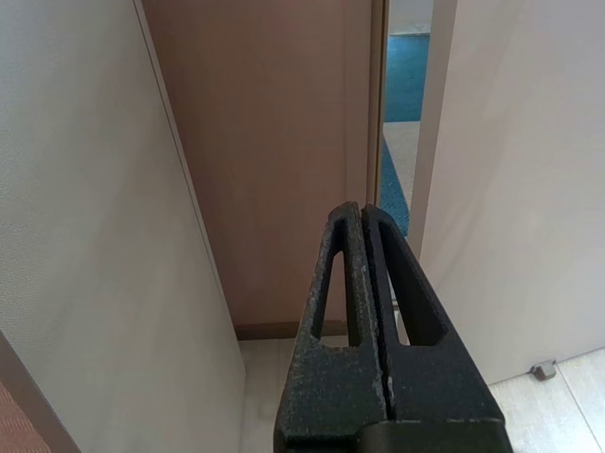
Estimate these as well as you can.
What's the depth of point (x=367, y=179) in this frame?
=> The camera is 0.775 metres from point (x=367, y=179).
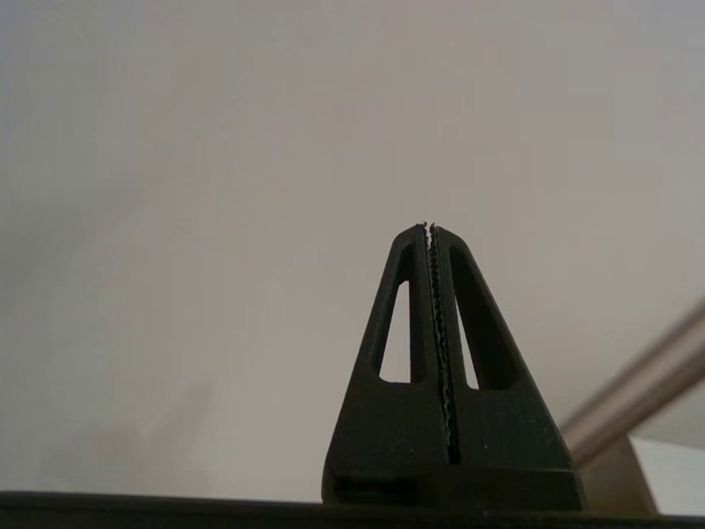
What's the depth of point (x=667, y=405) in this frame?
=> The camera is 0.523 metres from point (x=667, y=405).
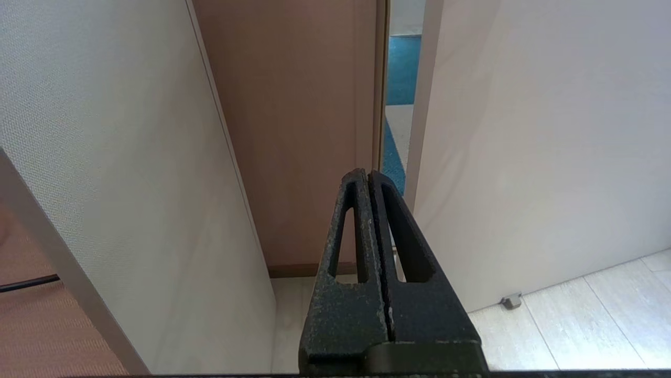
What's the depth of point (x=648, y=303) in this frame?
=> The camera is 0.853 metres from point (x=648, y=303).
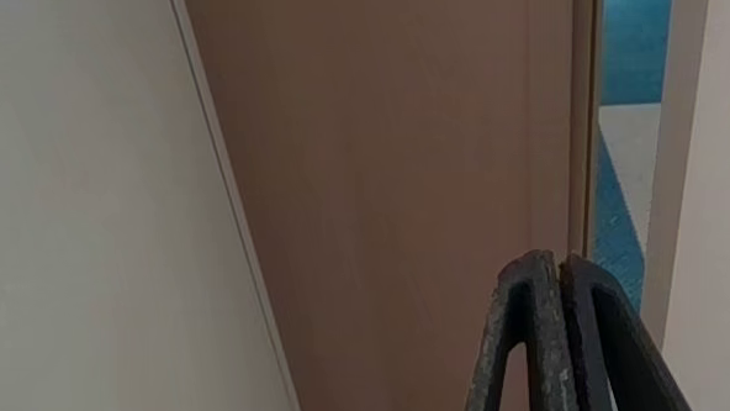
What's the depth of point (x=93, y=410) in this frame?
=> The camera is 0.399 metres from point (x=93, y=410).
